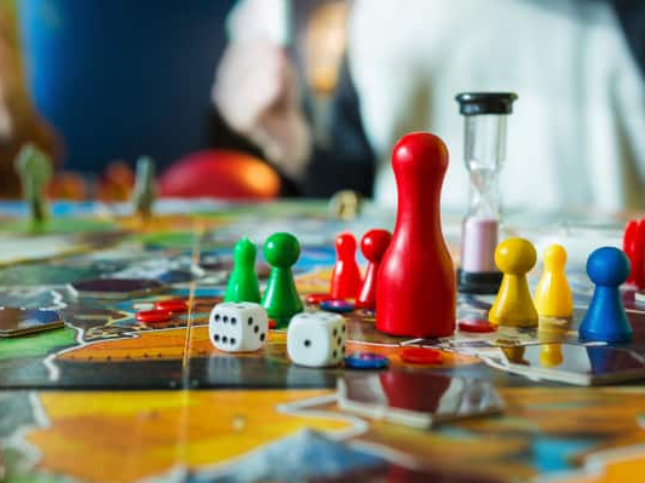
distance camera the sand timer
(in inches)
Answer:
The depth is 16.6 inches.
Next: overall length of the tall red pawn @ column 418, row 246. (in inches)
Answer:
I make the tall red pawn @ column 418, row 246 about 2.2 inches.
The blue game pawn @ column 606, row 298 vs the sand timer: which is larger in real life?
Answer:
The bigger one is the sand timer.
